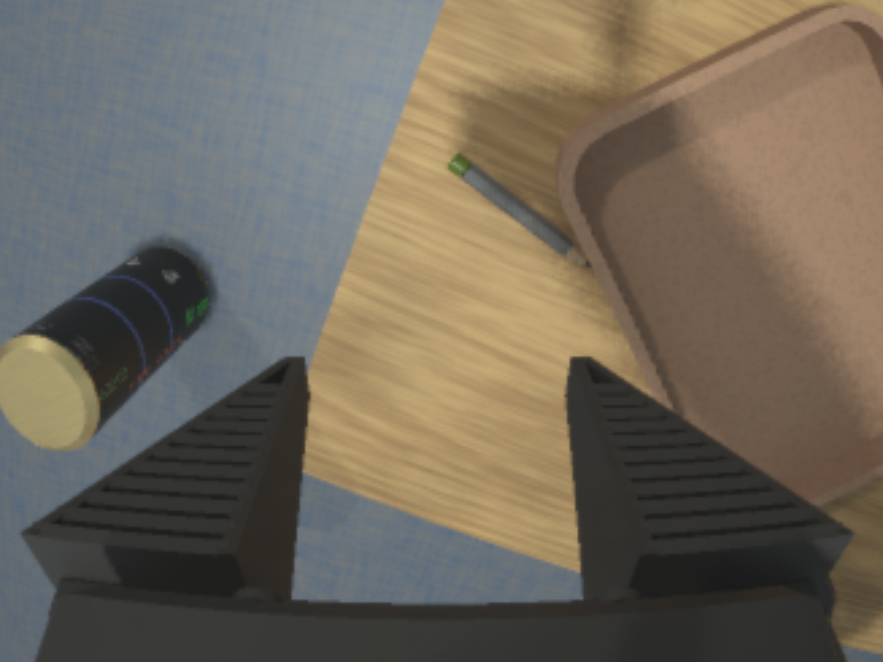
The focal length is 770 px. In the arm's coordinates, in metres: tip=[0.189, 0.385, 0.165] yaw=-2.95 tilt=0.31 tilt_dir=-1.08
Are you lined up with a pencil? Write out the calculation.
Pencil: pixel (517, 209)
Where the gripper would land: (488, 138)
Gap right in the image ≈ 0.014 m
Gap up in the image ≈ -0.032 m
Image right, in the arm's axes = (cos(yaw), sin(yaw)) = (cos(-2.95), sin(-2.95)) = (-0.982, -0.190)
Image up, in the arm's axes = (-sin(yaw), cos(yaw)) = (0.190, -0.982)
Move = gap right × image right + gap up × image up = 0.014 × (-0.982, -0.190) + (-0.032) × (0.190, -0.982) = (-0.020, 0.029) m
Target = tip + move = (0.189, 0.385) + (-0.020, 0.029) = (0.169, 0.414) m
Distance to move = √((-0.020)² + 0.029²) = 0.035 m
Lined up (within 0.02 m)? 0.035 ≥ 0.02, so no
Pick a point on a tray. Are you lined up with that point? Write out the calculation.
Tray: pixel (787, 252)
Where the gripper would land: (488, 138)
Gap right in the image ≈ 0.153 m
Gap up in the image ≈ -0.050 m
Image right, in the arm's axes = (cos(yaw), sin(yaw)) = (cos(-2.95), sin(-2.95)) = (-0.982, -0.190)
Image up, in the arm's axes = (-sin(yaw), cos(yaw)) = (0.190, -0.982)
Move = gap right × image right + gap up × image up = 0.153 × (-0.982, -0.190) + (-0.050) × (0.190, -0.982) = (-0.160, 0.020) m
Target = tip + move = (0.189, 0.385) + (-0.160, 0.020) = (0.029, 0.405) m
Distance to move = √((-0.160)² + 0.020²) = 0.161 m
Lined up (within 0.02 m)? 0.161 ≥ 0.02, so no
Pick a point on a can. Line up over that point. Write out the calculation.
Can: pixel (98, 347)
Where the gripper would land: (488, 138)
Gap right in the image ≈ -0.152 m
Gap up in the image ≈ -0.067 m
Image right, in the arm's axes = (cos(yaw), sin(yaw)) = (cos(-2.95), sin(-2.95)) = (-0.982, -0.190)
Image up, in the arm's axes = (-sin(yaw), cos(yaw)) = (0.190, -0.982)
Move = gap right × image right + gap up × image up = -0.152 × (-0.982, -0.190) + (-0.067) × (0.190, -0.982) = (0.137, 0.095) m
Target = tip + move = (0.189, 0.385) + (0.137, 0.095) = (0.326, 0.480) m
Distance to move = √(0.137² + 0.095²) = 0.167 m
Lined up to begin with (within 0.02 m)? 0.167 ≥ 0.02, so no
